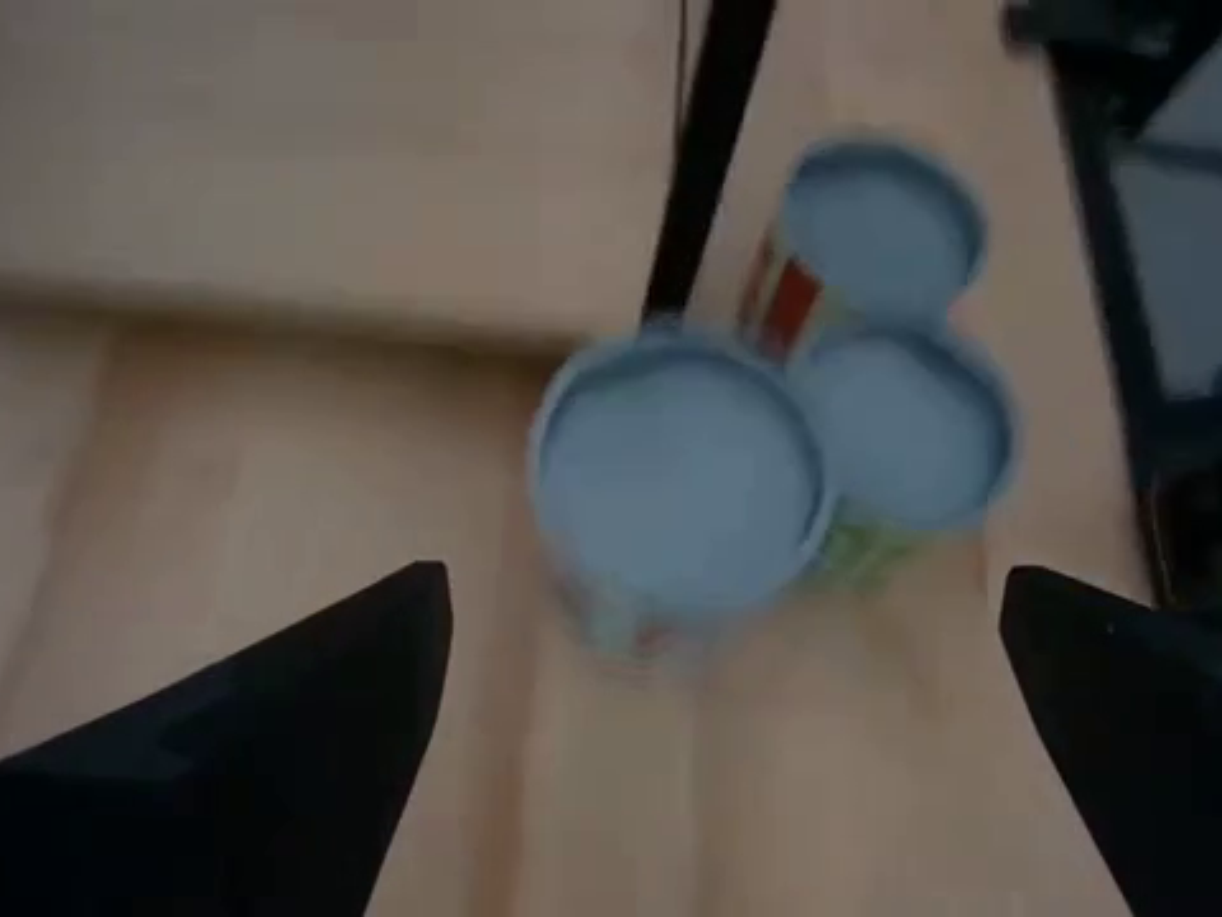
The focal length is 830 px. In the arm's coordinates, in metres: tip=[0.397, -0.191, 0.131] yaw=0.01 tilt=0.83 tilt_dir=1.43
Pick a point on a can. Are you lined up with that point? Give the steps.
Can: at (874, 238)
Where the gripper would land, going straight down: (631, 757)
Error right in the image: about 0.065 m
Error up in the image: about 0.142 m
Image right, in the arm's axes = (cos(yaw), sin(yaw)) = (cos(0.01), sin(0.01)) = (1.000, 0.010)
Image up, in the arm's axes = (-sin(yaw), cos(yaw)) = (-0.010, 1.000)
Move = error right * image right + error up * image up = 0.065 * (1.000, 0.010) + 0.142 * (-0.010, 1.000) = (0.064, 0.143) m
New position = tip + move = (0.397, -0.191) + (0.064, 0.143) = (0.461, -0.048) m
Length of the move = sqrt(0.064^2 + 0.143^2) = 0.157 m
Lined up (within 0.02 m)? 0.157 >= 0.02, so no
